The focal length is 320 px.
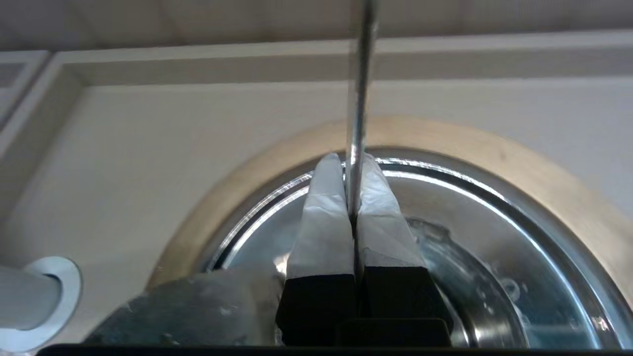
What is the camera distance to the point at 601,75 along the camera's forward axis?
243 mm

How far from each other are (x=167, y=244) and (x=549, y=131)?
27.7 centimetres

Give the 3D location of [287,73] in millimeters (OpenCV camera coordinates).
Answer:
(-26, -94, 278)

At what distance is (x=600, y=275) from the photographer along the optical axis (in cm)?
17.2

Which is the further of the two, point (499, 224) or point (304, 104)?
point (304, 104)

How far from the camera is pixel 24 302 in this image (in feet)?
0.612

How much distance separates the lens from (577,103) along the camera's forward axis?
0.235 m

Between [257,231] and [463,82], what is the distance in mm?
200

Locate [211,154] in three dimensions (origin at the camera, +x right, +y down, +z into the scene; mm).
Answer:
(-85, -22, 258)

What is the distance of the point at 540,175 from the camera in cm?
20.5

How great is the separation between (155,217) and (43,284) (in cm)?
7.4

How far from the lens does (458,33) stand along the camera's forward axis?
0.252 m

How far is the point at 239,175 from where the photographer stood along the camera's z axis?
0.765 feet

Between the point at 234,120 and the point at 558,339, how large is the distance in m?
0.260

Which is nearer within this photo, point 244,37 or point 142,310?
point 142,310

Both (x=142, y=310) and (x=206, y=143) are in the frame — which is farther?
(x=206, y=143)

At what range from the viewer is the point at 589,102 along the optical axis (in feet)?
0.768

